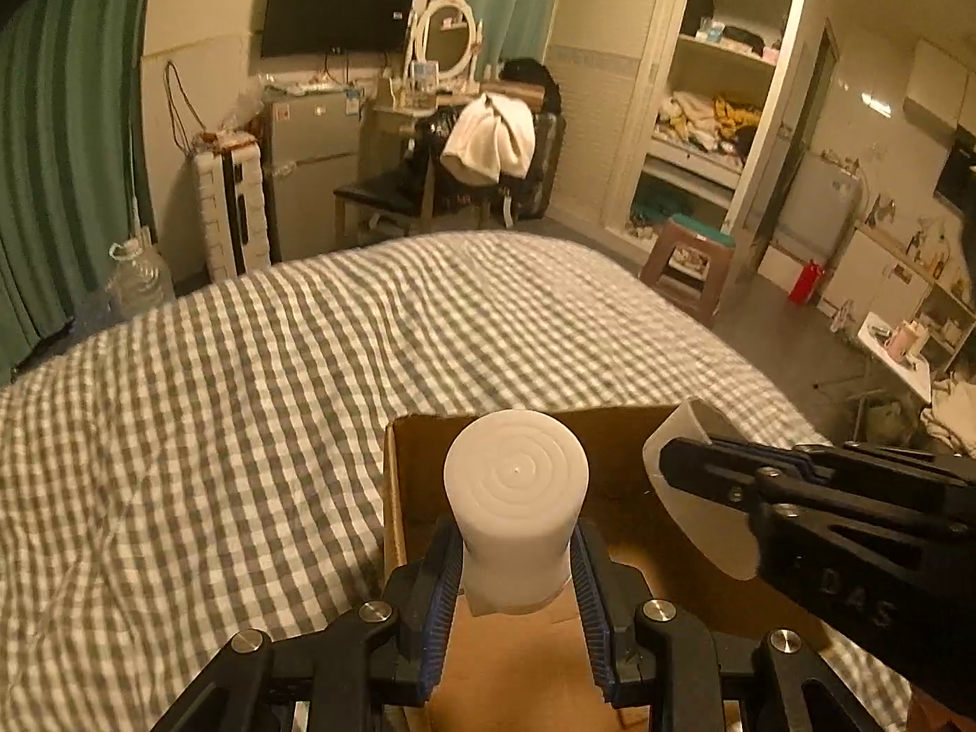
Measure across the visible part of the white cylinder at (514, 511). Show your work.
Physical size ≈ 2.7 cm
Opposite edges: (457, 521), (583, 499)
Size in pixels = √((583 - 457)² + (521 - 499)²) = 128 px
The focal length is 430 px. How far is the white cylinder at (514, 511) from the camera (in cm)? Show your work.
Distance = focal length · physical size / size in pixels = 430 · 2.7 / 128 = 9.1 cm
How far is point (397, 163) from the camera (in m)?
1.78
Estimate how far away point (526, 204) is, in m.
2.40
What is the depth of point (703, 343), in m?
0.54
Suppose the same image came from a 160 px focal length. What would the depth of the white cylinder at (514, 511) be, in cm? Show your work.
Distance = focal length · physical size / size in pixels = 160 · 2.7 / 128 = 3.4 cm
